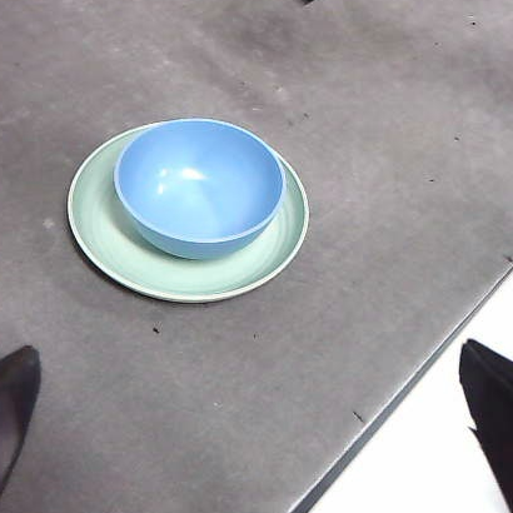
| gripper tip distance to the green plate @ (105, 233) (mm) | 364 |
| tool tip to the blue bowl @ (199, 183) (mm) | 396 |
